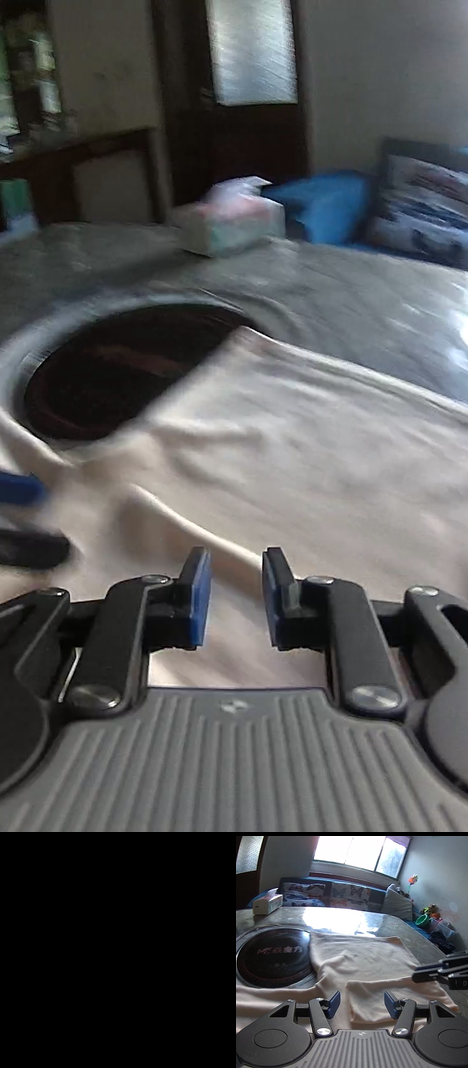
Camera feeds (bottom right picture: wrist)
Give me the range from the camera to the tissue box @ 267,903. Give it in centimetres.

39.1 centimetres, roughly.

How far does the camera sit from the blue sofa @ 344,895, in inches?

The blue sofa @ 344,895 sits about 70.6 inches away.

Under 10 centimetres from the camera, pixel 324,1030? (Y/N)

Y

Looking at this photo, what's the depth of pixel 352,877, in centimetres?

Close to 223.3 centimetres.

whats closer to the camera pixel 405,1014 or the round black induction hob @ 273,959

Pixel 405,1014 is closer.

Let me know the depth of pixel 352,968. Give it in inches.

It's about 10.5 inches away.

